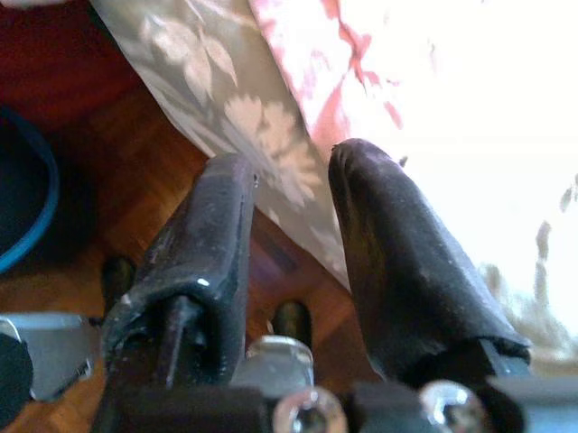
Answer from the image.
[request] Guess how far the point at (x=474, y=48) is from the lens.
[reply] 9.4 inches
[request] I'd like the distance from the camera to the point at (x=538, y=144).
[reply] 9.7 inches
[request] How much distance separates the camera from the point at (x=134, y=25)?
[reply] 12.2 inches
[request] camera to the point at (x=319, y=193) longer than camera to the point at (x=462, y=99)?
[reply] yes
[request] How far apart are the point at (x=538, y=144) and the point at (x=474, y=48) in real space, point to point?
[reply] 3.1 inches
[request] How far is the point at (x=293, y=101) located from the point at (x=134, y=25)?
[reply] 6.5 inches
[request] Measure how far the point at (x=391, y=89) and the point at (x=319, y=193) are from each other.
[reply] 3.8 inches
